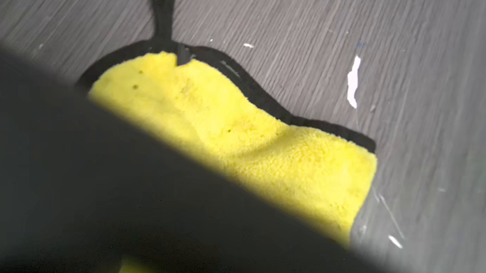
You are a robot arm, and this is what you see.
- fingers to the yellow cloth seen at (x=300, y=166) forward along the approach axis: 0.034 m
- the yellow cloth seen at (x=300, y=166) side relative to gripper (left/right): right
